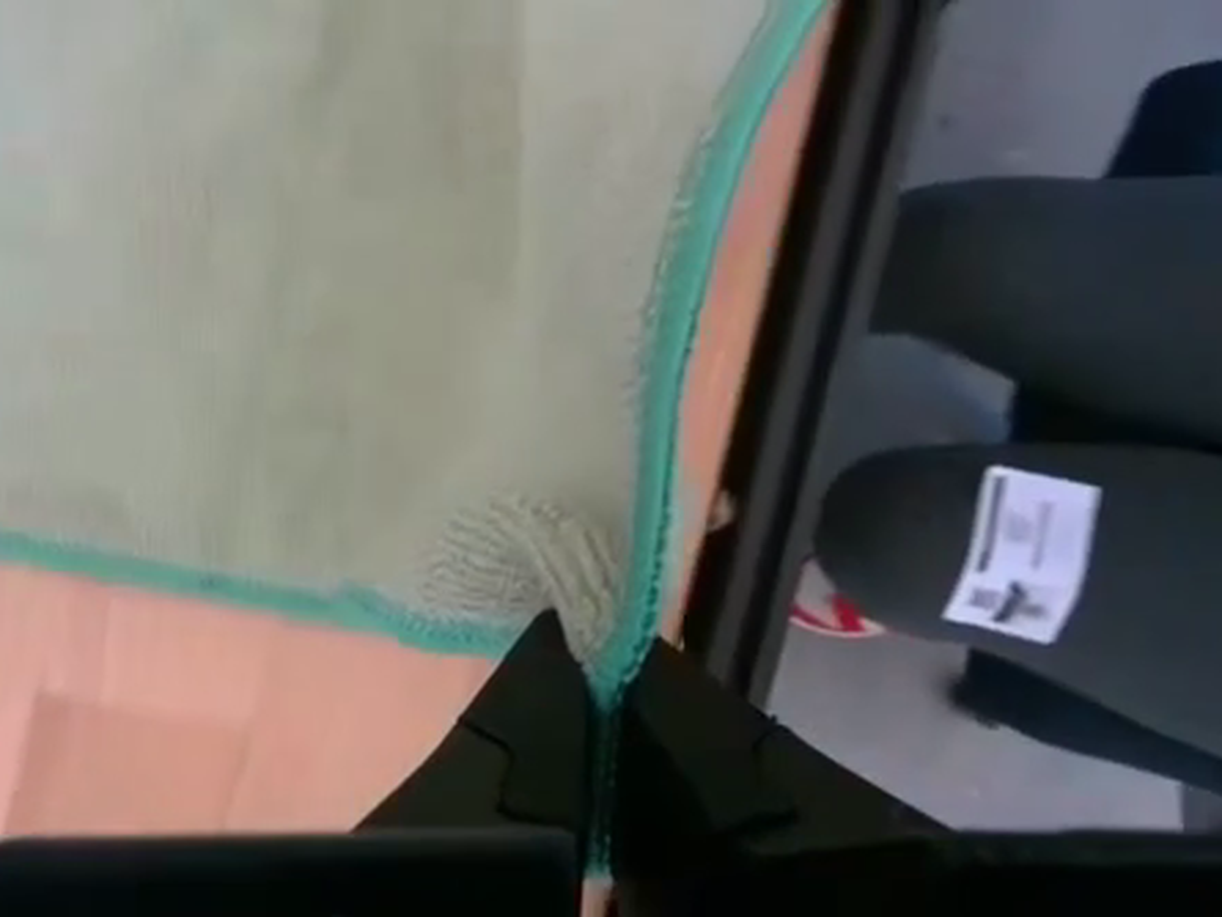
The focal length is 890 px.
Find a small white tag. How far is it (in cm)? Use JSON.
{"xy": [1020, 586], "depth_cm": 51.7}
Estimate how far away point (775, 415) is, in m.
0.227
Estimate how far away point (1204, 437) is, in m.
0.531
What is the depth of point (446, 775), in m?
0.065
